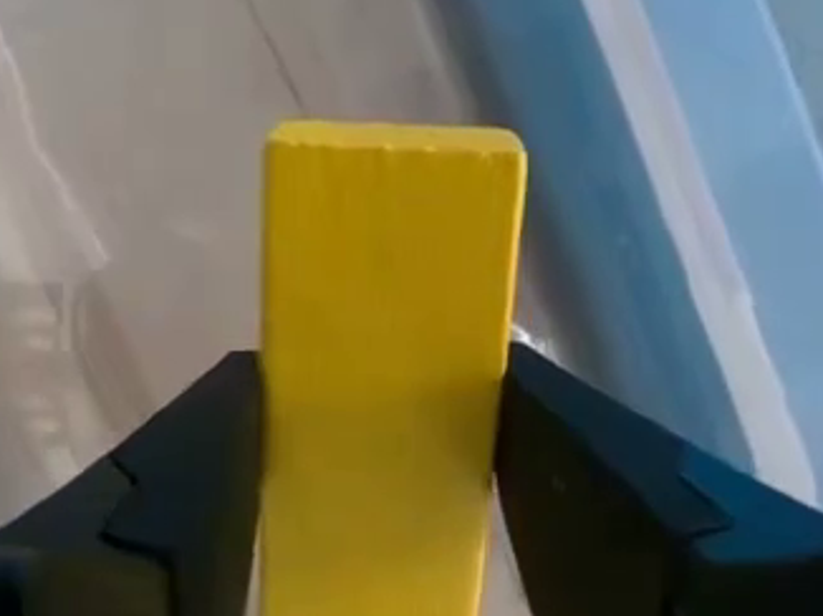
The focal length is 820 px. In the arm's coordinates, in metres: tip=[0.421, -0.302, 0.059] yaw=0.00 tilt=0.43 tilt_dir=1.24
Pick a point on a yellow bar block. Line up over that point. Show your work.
Yellow bar block: at (392, 266)
Going straight down, the gripper lands at: (378, 382)
Gap right in the picture: about -0.003 m
Gap up in the picture: about 0.015 m
Picture right, in the arm's axes = (cos(yaw), sin(yaw)) = (cos(0.00), sin(0.00)) = (1.000, 0.000)
Picture up, in the arm's axes = (-sin(yaw), cos(yaw)) = (0.000, 1.000)
Move = gap right * picture right + gap up * picture up = -0.003 * (1.000, 0.000) + 0.015 * (0.000, 1.000) = (-0.003, 0.015) m
New position = tip + move = (0.421, -0.302) + (-0.003, 0.015) = (0.418, -0.287) m
Distance to move = sqrt((-0.003)^2 + 0.015^2) = 0.015 m
Lined up to begin with (within 0.02 m)? 0.015 < 0.02, so yes
